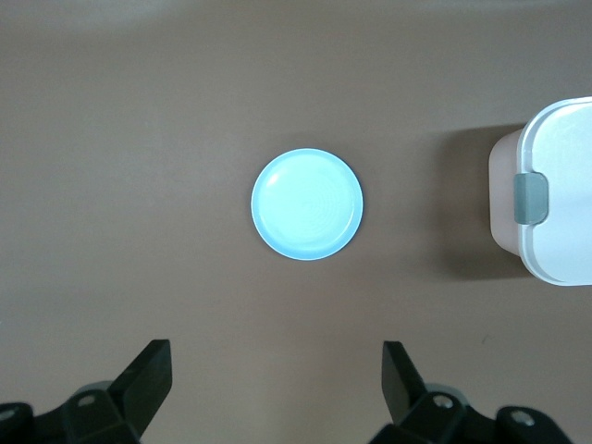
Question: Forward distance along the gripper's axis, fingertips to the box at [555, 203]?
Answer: Roughly 29.0 cm.

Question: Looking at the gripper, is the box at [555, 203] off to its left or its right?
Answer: Right.

